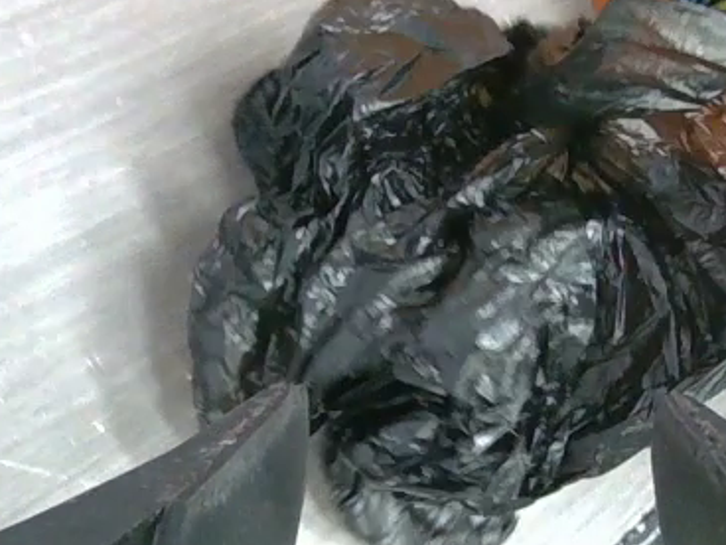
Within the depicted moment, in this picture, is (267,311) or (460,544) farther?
(460,544)

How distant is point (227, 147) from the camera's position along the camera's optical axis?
343 mm

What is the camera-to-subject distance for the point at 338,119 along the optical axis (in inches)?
10.23

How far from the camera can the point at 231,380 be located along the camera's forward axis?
0.275 m

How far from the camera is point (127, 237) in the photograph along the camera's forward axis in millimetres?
322

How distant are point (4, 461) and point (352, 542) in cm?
12.8

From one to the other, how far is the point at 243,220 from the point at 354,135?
45mm

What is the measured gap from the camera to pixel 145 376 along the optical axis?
1.041ft

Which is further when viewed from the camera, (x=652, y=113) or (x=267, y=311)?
(x=267, y=311)

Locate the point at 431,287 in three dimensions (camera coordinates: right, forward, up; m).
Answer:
(0.020, 0.247, -0.004)

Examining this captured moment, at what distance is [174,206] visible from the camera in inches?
13.04

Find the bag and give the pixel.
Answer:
[525,257]

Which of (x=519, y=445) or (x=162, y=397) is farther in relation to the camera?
(x=162, y=397)

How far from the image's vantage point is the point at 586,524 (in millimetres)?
386

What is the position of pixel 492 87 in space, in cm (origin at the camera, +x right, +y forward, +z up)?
(4.0, 26.2, 5.7)

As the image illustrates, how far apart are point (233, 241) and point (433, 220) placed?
0.214 ft

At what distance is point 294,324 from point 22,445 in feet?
0.345

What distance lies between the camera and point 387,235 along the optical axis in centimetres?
24.9
